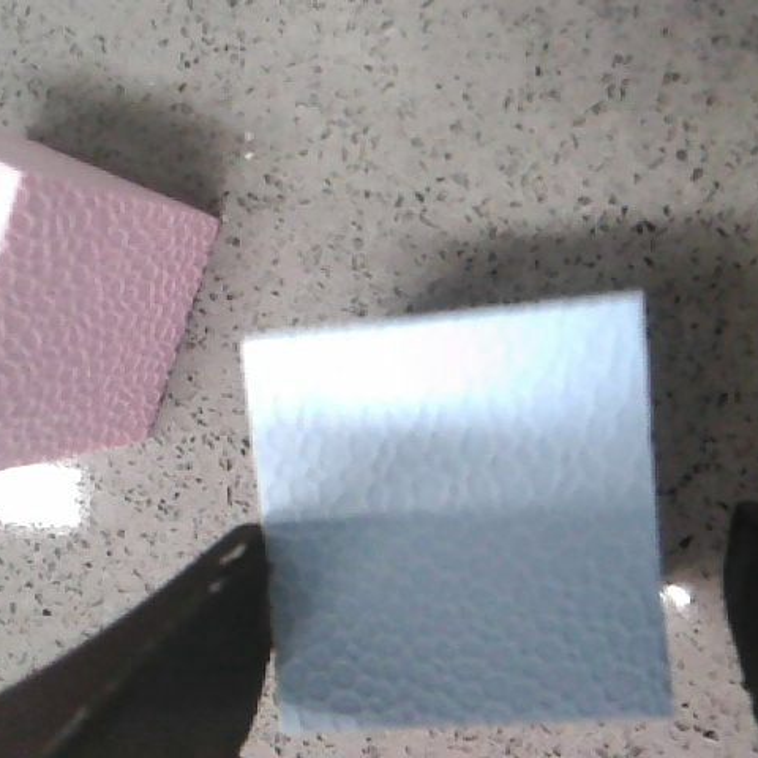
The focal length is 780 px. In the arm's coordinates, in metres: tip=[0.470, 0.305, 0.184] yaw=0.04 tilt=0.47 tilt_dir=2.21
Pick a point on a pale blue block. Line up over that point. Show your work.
Pale blue block: at (457, 488)
Spot straight below the gripper: (512, 574)
Error right in the picture ≈ -0.005 m
Error up in the picture ≈ 0.013 m
Picture right, in the arm's axes = (cos(yaw), sin(yaw)) = (cos(0.04), sin(0.04)) = (0.999, 0.040)
Picture up, in the arm's axes = (-sin(yaw), cos(yaw)) = (-0.040, 0.999)
Move = error right × picture right + error up × picture up = -0.005 × (0.999, 0.040) + 0.013 × (-0.040, 0.999) = (-0.006, 0.013) m
New position = tip + move = (0.470, 0.305) + (-0.006, 0.013) = (0.464, 0.318) m
Length of the move = √((-0.006)² + 0.013²) = 0.014 m
Lined up before moving (within 0.02 m)? 0.014 < 0.02, so yes
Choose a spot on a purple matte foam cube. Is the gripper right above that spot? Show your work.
Purple matte foam cube: at (98, 256)
Spot straight below the gripper: (512, 574)
Error right in the picture ≈ -0.089 m
Error up in the picture ≈ 0.056 m
Picture right, in the arm's axes = (cos(yaw), sin(yaw)) = (cos(0.04), sin(0.04)) = (0.999, 0.040)
Picture up, in the arm's axes = (-sin(yaw), cos(yaw)) = (-0.040, 0.999)
Move = error right × picture right + error up × picture up = -0.089 × (0.999, 0.040) + 0.056 × (-0.040, 0.999) = (-0.091, 0.052) m
New position = tip + move = (0.470, 0.305) + (-0.091, 0.052) = (0.379, 0.357) m
Length of the move = √((-0.091)² + 0.052²) = 0.105 m
Lined up (within 0.02 m)? 0.105 ≥ 0.02, so no
